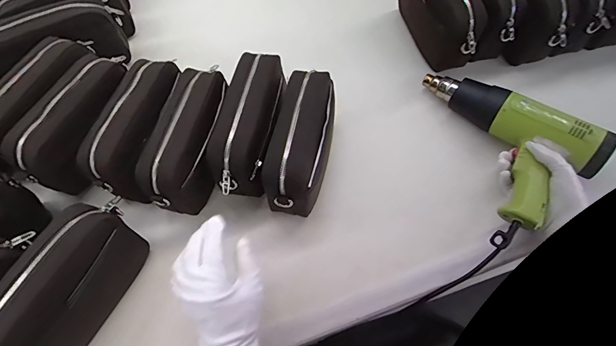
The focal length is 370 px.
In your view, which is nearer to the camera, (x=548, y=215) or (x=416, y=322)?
(x=548, y=215)

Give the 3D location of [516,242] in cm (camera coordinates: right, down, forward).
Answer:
(28.5, 9.6, 49.7)

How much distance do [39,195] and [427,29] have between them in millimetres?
653

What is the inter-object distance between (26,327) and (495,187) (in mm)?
611

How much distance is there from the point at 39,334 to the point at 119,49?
1.479ft

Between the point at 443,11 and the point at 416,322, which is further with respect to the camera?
the point at 416,322

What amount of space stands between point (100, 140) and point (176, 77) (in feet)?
0.45

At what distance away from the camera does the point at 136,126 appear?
47.5cm

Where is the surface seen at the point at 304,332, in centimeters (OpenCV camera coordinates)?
(-0.4, 20.2, 46.5)

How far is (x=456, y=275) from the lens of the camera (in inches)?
18.90

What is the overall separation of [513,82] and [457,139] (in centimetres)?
17.1

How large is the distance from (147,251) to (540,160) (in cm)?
54.6

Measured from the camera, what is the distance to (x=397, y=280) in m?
0.48

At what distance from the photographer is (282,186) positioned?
0.45 metres

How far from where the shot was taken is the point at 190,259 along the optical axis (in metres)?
0.40

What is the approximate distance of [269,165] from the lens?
0.45 metres

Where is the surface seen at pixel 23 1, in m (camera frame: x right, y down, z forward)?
(-0.457, -0.276, 0.599)

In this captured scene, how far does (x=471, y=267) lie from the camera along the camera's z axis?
0.47 m

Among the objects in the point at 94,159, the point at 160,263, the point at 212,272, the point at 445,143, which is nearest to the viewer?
the point at 212,272

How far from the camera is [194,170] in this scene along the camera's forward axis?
0.46 meters

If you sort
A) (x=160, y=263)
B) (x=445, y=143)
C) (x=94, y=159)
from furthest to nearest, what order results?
(x=445, y=143) > (x=160, y=263) > (x=94, y=159)

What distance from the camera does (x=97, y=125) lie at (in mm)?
475

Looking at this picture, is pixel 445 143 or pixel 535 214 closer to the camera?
pixel 535 214
